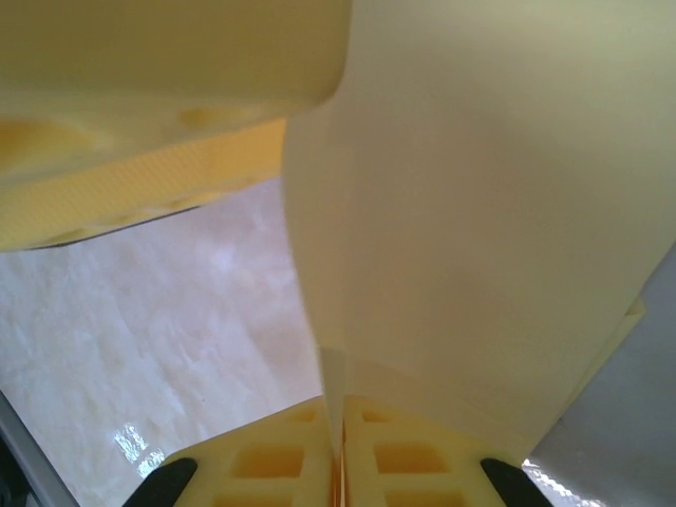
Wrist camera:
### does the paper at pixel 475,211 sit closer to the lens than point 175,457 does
no

